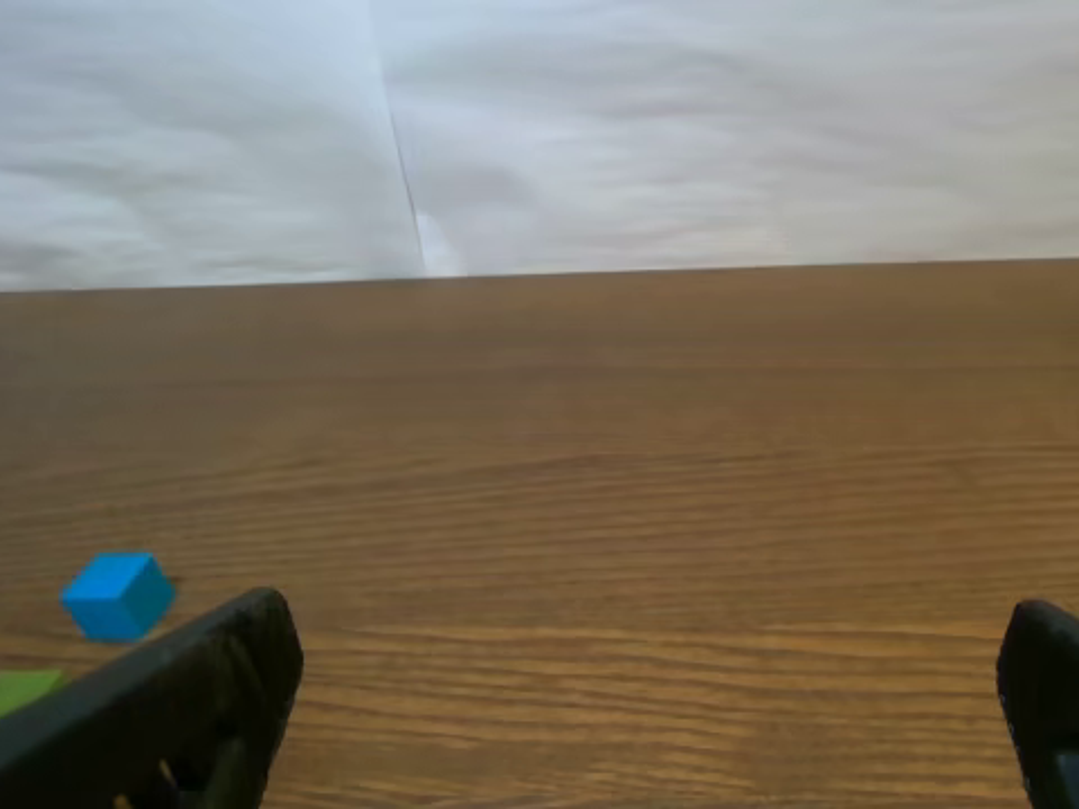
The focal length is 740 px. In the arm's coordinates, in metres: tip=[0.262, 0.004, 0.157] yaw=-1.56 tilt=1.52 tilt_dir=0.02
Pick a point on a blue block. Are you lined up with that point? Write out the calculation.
Blue block: at (120, 592)
Going straight down, the gripper lands: below the image
Gap right in the image: about -0.234 m
Gap up in the image: about 0.153 m
Image right, in the arm's axes = (cos(yaw), sin(yaw)) = (cos(-1.56), sin(-1.56)) = (0.011, -1.000)
Image up, in the arm's axes = (-sin(yaw), cos(yaw)) = (1.000, 0.011)
Move = gap right * image right + gap up * image up = -0.234 * (0.011, -1.000) + 0.153 * (1.000, 0.011) = (0.150, 0.236) m
Goal = tip + move = (0.262, 0.004) + (0.150, 0.236) = (0.412, 0.240) m
Distance to move = sqrt(0.150^2 + 0.236^2) = 0.280 m
Lined up (within 0.02 m)? 0.280 >= 0.02, so no
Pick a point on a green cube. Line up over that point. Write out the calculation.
Green cube: at (10, 688)
Going straight down, the gripper lands: below the image
Gap right in the image: about -0.242 m
Gap up in the image: about 0.103 m
Image right, in the arm's axes = (cos(yaw), sin(yaw)) = (cos(-1.56), sin(-1.56)) = (0.011, -1.000)
Image up, in the arm's axes = (-sin(yaw), cos(yaw)) = (1.000, 0.011)
Move = gap right * image right + gap up * image up = -0.242 * (0.011, -1.000) + 0.103 * (1.000, 0.011) = (0.100, 0.243) m
Goal = tip + move = (0.262, 0.004) + (0.100, 0.243) = (0.362, 0.247) m
Distance to move = sqrt(0.100^2 + 0.243^2) = 0.263 m
Lined up to begin with (within 0.02 m)? 0.263 >= 0.02, so no
